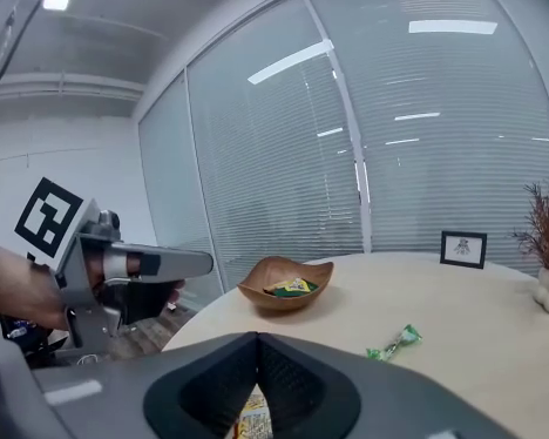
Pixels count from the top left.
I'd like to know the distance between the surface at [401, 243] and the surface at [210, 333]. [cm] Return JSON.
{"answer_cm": 82.9}
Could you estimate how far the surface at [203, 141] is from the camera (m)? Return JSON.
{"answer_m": 1.261}
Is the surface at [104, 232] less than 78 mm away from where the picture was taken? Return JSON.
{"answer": false}
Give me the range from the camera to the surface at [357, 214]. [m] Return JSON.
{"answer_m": 0.814}
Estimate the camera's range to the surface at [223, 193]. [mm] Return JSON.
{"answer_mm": 1224}
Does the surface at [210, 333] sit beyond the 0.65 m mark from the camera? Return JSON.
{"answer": false}
